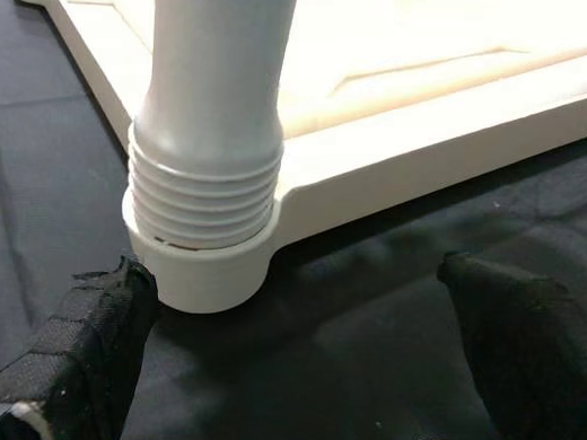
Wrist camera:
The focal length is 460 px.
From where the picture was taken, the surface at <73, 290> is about 76 mm away.
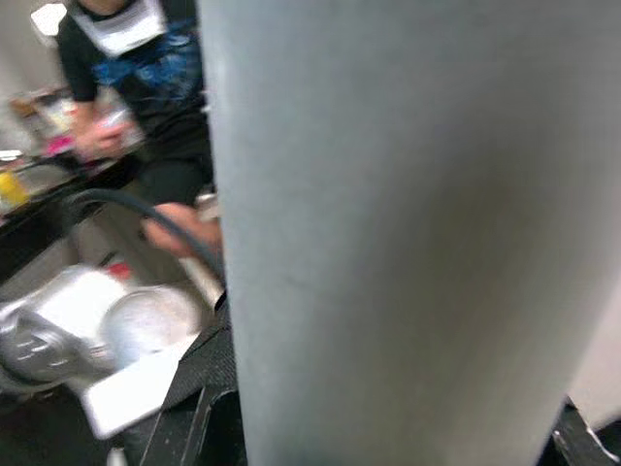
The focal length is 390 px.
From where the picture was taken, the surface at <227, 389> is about 63 mm away.
